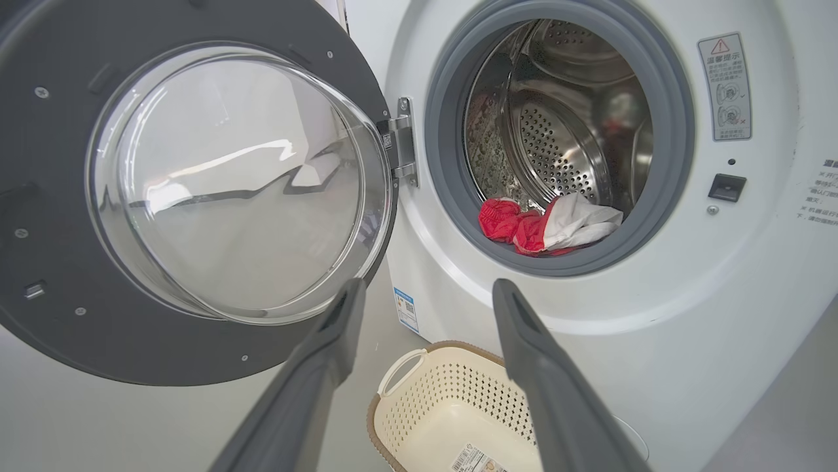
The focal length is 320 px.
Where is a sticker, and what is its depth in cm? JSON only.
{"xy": [725, 86], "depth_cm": 23.8}
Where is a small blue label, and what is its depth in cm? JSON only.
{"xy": [407, 309], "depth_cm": 72.7}
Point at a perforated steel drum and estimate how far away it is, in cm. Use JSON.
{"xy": [556, 130], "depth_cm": 69.7}
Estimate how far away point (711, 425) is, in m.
0.327
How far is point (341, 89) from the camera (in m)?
0.423
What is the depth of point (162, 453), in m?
0.556
